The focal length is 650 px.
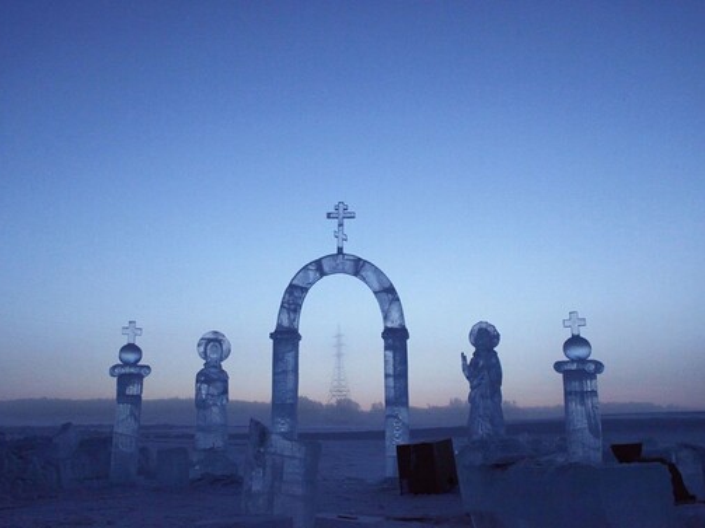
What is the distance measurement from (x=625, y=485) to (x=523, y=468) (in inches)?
37.5

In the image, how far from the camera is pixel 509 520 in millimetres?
6568

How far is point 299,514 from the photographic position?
8.07 meters

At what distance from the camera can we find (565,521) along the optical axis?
19.8 ft

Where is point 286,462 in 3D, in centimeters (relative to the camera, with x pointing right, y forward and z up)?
(-84, 819, -253)

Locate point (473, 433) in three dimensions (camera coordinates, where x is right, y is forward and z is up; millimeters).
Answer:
(2502, 13484, -3532)

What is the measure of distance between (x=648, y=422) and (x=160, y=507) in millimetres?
45129

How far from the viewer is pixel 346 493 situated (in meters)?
12.1

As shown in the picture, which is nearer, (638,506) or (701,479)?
(638,506)

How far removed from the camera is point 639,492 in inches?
236

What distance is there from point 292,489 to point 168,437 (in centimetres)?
3499

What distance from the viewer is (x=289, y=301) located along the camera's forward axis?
558 inches

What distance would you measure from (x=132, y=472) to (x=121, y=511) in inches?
177

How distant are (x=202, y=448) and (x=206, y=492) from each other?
212cm

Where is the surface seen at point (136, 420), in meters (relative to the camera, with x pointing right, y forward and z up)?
(-4.91, 14.63, -3.58)

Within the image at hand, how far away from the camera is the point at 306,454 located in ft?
26.9

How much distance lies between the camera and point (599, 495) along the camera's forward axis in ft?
19.5

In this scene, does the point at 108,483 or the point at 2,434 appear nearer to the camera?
the point at 108,483

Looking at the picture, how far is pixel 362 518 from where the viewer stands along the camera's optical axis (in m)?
6.86

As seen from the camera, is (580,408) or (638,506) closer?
(638,506)

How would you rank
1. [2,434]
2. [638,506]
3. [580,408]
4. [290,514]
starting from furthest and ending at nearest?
1. [2,434]
2. [580,408]
3. [290,514]
4. [638,506]

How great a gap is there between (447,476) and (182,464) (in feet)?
19.2

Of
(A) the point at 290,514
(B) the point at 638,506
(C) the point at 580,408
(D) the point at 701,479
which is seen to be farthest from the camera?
(C) the point at 580,408
